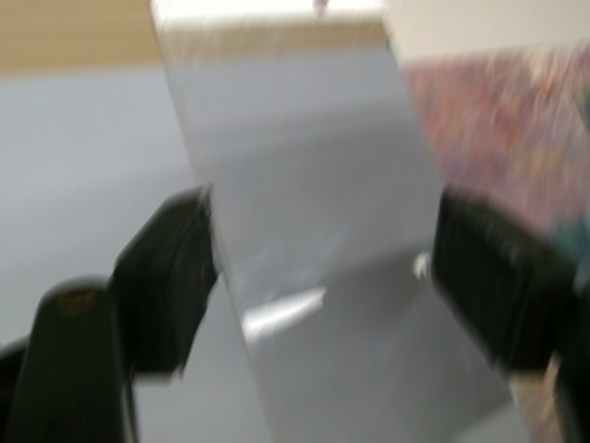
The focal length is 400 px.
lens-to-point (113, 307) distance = 68 mm.
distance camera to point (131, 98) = 240 mm.
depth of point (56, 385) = 52 mm.
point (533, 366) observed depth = 80 mm.
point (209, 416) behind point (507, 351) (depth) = 89 mm.
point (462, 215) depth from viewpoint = 96 mm.
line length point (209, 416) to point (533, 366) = 135 mm.
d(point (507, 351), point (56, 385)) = 81 mm.
